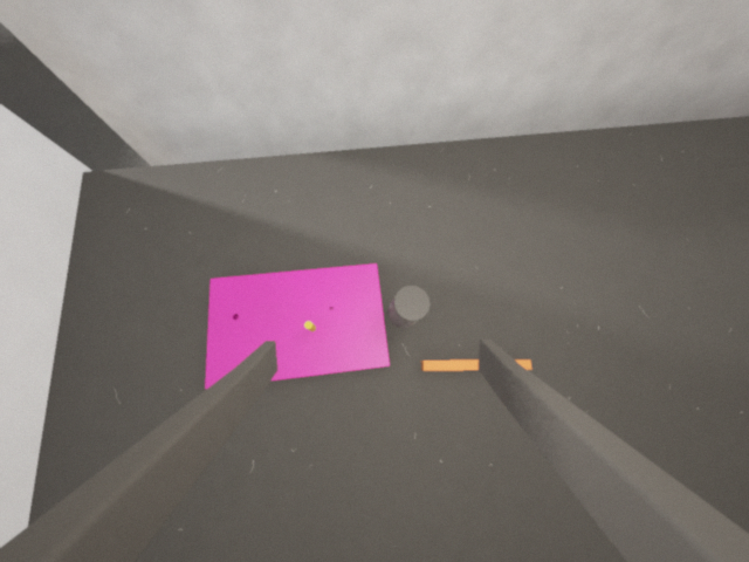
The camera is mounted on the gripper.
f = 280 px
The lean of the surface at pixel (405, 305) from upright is 90°.
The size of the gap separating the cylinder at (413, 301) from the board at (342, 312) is 0.7 cm.
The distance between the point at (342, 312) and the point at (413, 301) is 9.2 cm.
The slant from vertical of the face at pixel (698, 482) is 90°.
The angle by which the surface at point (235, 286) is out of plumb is 90°.
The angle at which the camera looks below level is 73°.
